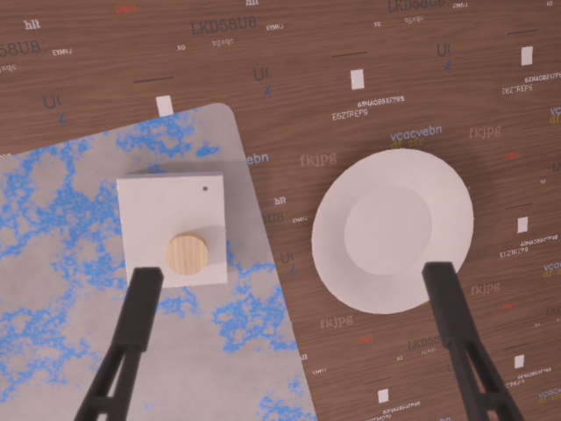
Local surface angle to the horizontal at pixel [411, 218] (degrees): 0
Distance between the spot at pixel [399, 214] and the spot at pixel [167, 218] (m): 0.213
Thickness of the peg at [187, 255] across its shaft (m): 0.034
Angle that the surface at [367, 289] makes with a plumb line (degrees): 69
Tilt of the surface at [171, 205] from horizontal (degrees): 0
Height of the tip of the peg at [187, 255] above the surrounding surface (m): 0.012
